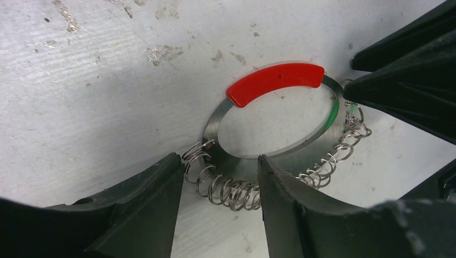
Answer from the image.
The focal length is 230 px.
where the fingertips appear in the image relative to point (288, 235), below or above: above
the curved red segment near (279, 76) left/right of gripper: right
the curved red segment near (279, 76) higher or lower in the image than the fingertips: higher
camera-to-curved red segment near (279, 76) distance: 0.172 meters
